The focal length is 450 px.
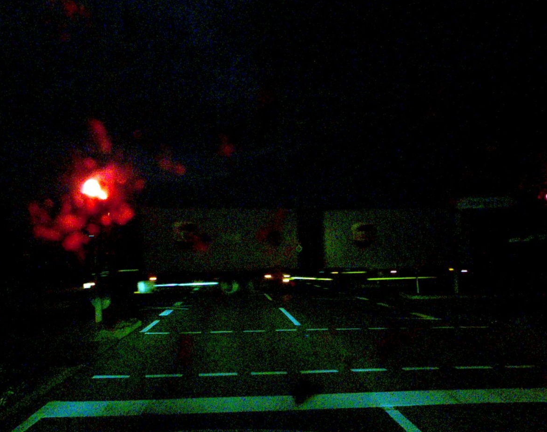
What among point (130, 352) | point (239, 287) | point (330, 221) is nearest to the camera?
point (130, 352)

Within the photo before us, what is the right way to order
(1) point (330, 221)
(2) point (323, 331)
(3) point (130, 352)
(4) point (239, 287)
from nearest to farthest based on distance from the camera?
(3) point (130, 352) < (2) point (323, 331) < (4) point (239, 287) < (1) point (330, 221)

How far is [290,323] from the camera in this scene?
35.7 ft

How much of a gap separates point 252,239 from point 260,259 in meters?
0.96

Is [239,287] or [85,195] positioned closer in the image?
[85,195]

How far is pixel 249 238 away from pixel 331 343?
12.9 metres

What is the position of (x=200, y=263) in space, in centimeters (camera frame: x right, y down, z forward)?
(-323, 207, 1978)

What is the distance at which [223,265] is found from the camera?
20190 millimetres

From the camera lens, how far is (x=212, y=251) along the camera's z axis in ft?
65.8

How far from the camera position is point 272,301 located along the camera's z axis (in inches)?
659

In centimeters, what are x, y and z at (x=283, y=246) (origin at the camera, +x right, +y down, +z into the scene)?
(48, 144, 2151)

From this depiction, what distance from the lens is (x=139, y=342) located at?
27.4 feet

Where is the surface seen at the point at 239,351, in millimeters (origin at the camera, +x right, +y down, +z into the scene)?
(-566, 2248, 7427)

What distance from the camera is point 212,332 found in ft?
31.2

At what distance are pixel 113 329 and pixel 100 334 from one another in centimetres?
42

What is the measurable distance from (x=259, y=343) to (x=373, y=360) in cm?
220

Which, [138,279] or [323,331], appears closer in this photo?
[323,331]

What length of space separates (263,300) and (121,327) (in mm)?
8432

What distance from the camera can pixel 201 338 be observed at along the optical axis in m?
8.69

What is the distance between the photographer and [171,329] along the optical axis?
32.8 feet

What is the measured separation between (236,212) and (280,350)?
44.4 ft

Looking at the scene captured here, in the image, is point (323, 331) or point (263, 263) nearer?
point (323, 331)

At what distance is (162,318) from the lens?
12.1 metres
